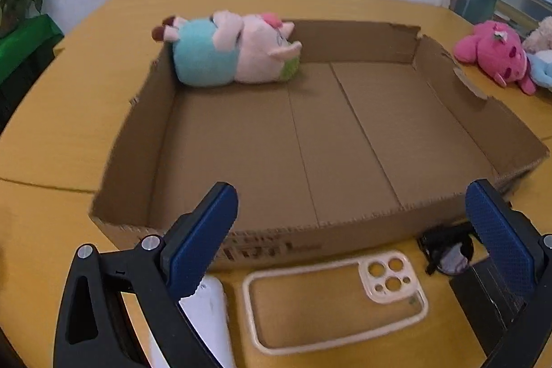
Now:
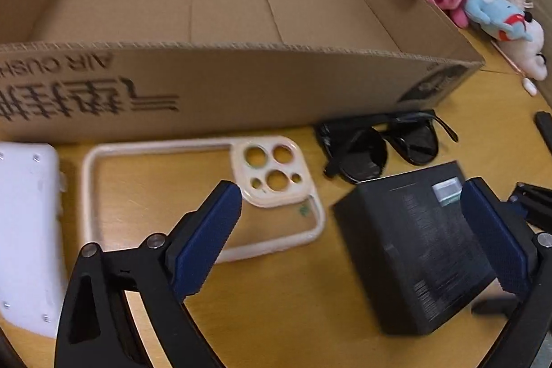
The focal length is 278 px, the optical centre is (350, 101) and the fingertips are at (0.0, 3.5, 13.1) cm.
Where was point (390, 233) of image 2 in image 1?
[481, 310]
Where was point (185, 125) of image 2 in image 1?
[322, 254]
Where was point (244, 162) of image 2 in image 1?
[369, 274]
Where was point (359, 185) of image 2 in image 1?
[452, 277]
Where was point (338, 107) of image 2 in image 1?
[434, 224]
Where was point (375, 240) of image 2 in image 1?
[464, 316]
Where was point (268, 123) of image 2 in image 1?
[383, 242]
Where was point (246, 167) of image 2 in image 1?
[370, 278]
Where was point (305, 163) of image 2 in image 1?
[412, 268]
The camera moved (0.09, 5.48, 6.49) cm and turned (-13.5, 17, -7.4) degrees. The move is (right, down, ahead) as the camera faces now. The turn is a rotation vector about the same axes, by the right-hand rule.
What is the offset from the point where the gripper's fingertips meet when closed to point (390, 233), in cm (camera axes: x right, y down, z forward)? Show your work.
Match in image 1: (481, 310)
Lens distortion: too large to triangulate
Depth: about 14.3 cm
Right of the camera: about 2.2 cm
Down from the camera: about 7.4 cm
Offset = (right, down, depth) - fingertips = (2.2, 7.4, 14.3) - (0.0, 3.5, 13.1) = (2.2, 3.9, 1.2) cm
Between the fingers? no
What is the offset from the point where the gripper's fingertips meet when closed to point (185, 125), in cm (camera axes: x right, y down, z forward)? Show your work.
Match in image 1: (322, 254)
Lens distortion: too large to triangulate
Depth: about 14.0 cm
Right of the camera: about -9.6 cm
Down from the camera: about 1.4 cm
Offset = (right, down, depth) - fingertips = (-9.6, 1.4, 14.0) - (0.0, 3.5, 13.1) = (-9.6, -2.1, 0.9) cm
Between the fingers? no
